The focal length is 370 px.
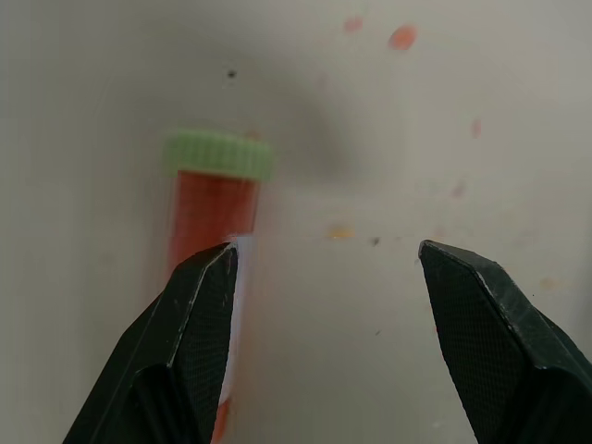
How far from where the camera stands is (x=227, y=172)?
4.77 inches

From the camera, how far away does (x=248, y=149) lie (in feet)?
0.416

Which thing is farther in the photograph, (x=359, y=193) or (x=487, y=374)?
(x=359, y=193)

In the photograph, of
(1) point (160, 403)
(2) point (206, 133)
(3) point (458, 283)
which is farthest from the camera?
(2) point (206, 133)

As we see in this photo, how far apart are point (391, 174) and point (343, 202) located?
22mm

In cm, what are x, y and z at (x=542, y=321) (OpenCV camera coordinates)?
(4.4, 1.7, 6.5)

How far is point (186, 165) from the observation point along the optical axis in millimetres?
120

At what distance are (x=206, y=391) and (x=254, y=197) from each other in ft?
0.244

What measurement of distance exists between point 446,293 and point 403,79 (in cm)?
9.0

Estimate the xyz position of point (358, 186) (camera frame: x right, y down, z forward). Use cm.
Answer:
(2.4, -1.5, 14.2)

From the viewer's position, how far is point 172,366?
0.059 metres

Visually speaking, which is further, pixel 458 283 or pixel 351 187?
pixel 351 187

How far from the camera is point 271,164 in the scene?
135 millimetres

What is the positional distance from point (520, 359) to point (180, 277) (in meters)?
0.064

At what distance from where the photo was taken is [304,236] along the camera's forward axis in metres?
0.140

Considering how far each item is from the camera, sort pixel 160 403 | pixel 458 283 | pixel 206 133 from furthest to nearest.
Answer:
pixel 206 133, pixel 458 283, pixel 160 403

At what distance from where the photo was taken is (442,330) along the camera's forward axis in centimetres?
9.1

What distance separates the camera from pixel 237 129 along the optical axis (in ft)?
0.433

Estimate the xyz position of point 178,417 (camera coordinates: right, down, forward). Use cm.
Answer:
(-2.0, 3.3, 6.3)

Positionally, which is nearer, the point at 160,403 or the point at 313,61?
the point at 160,403

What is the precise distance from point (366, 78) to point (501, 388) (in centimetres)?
11.3

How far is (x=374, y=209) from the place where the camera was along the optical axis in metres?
0.143
